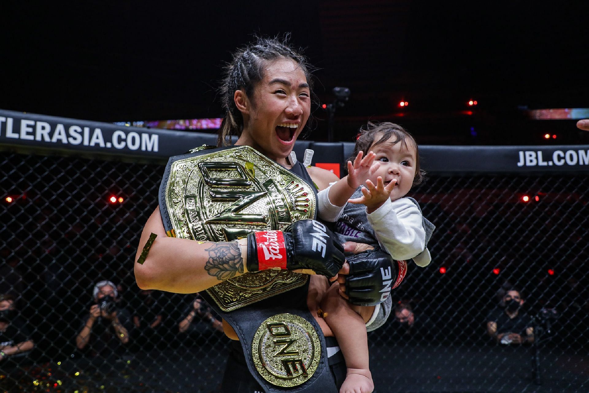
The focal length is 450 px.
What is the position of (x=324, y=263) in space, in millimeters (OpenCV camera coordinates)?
(59, 132, 882)

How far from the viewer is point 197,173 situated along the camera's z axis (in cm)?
101

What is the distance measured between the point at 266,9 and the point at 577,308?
3.96 m

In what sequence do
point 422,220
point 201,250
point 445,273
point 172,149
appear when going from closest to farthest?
point 201,250, point 422,220, point 172,149, point 445,273

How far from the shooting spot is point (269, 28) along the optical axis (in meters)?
4.44

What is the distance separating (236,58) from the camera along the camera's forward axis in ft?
3.91

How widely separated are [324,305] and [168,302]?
7.01ft

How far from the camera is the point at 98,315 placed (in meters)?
3.11

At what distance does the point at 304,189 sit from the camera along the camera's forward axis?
1.06 metres

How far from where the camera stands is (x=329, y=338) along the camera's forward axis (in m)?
1.04

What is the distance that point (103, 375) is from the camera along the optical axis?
3021 mm

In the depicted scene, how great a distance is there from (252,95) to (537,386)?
277 centimetres

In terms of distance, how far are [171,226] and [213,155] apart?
21 cm

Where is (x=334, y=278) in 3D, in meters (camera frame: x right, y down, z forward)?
(0.10, 0.20, 1.10)

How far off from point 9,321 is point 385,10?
3771mm

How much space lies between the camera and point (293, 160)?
1.19 m

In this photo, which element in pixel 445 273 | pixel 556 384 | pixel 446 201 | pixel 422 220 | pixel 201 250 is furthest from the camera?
pixel 446 201

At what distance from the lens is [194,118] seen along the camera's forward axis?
5730mm

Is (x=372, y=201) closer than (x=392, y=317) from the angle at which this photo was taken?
Yes

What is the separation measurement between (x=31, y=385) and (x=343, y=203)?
273 centimetres

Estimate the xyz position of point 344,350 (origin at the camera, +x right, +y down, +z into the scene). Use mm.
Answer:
(116, 353, 1027)

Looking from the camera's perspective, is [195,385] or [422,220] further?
[195,385]

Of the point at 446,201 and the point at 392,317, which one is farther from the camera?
the point at 446,201
